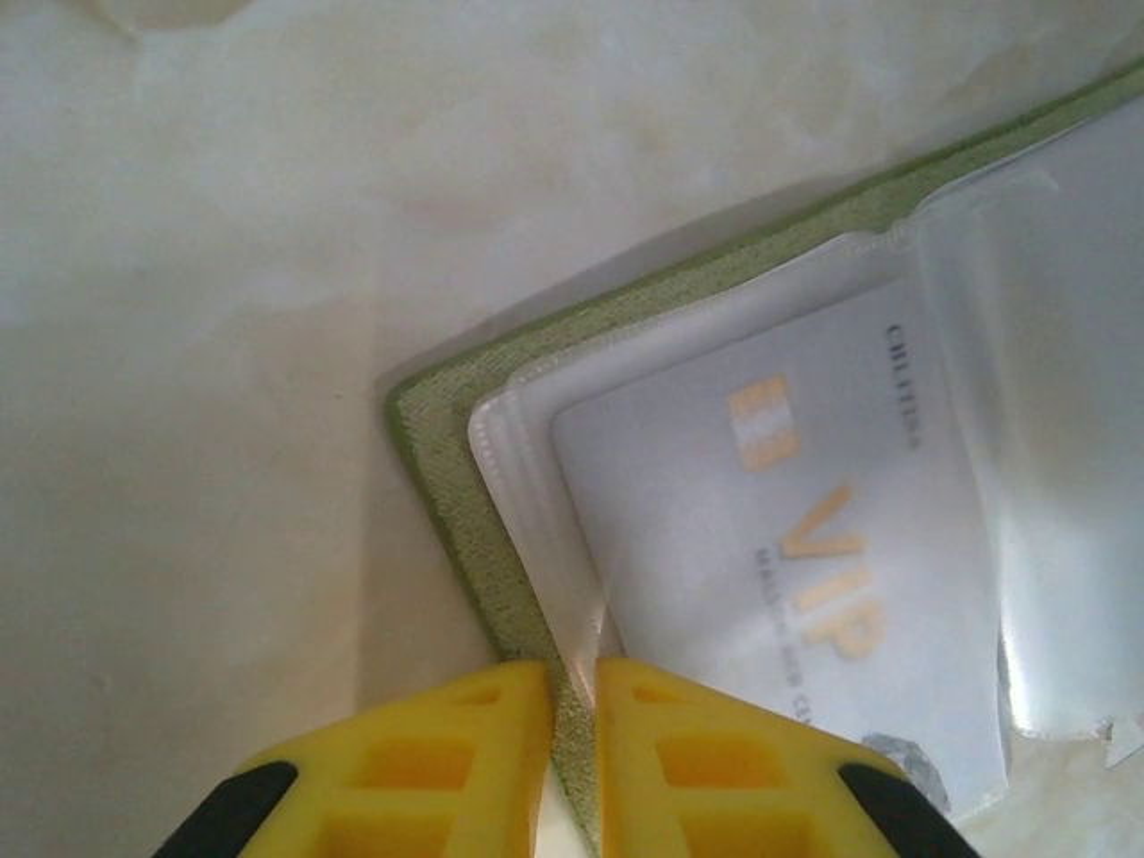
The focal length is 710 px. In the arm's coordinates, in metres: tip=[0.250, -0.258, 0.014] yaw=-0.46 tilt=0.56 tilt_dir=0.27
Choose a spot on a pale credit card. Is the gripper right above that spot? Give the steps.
Pale credit card: pixel (787, 537)
Where the gripper would land: (566, 691)
Error right in the picture ≈ 0.028 m
Error up in the picture ≈ 0.020 m
Picture right, in the arm's axes = (cos(yaw), sin(yaw)) = (cos(-0.46), sin(-0.46)) = (0.896, -0.444)
Picture up, in the arm's axes = (-sin(yaw), cos(yaw)) = (0.444, 0.896)
Move = error right × picture right + error up × picture up = 0.028 × (0.896, -0.444) + 0.020 × (0.444, 0.896) = (0.034, 0.005) m
Goal = tip + move = (0.250, -0.258) + (0.034, 0.005) = (0.284, -0.253) m
Distance to move = √(0.034² + 0.005²) = 0.034 m
Lined up (within 0.02 m)? 0.034 ≥ 0.02, so no
